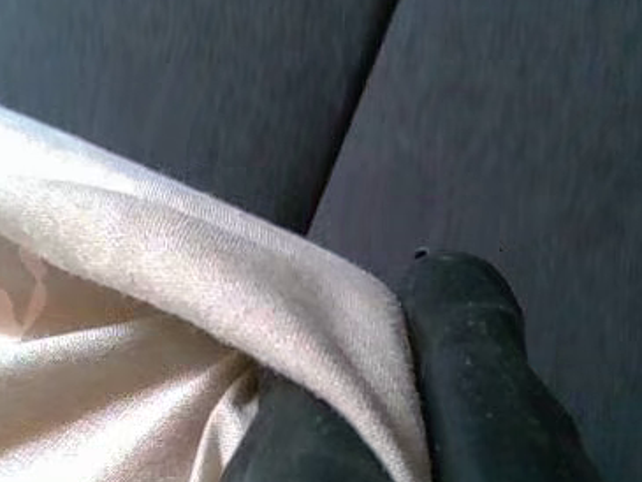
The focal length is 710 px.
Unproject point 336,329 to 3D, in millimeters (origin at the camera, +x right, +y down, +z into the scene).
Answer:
(2, 9, 68)

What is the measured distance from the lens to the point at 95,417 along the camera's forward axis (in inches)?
3.58

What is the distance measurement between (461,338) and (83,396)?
5.2 centimetres

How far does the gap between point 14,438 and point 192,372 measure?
3.0cm

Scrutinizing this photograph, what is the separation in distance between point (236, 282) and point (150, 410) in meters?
0.028

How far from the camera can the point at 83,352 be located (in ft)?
0.295

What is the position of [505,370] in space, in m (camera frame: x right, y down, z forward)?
(0.017, 0.012, 0.063)

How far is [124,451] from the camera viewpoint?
0.086m

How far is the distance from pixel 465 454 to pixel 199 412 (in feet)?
0.123

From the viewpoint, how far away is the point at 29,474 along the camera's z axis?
92 mm

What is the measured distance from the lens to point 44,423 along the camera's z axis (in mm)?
94

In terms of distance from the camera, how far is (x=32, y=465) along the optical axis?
93 mm

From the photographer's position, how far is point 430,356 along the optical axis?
2.65 inches

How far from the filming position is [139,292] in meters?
0.071

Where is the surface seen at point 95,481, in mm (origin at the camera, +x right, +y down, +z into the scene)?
(-28, 30, 86)

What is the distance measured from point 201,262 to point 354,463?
0.025 meters

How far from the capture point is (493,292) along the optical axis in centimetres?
7.4
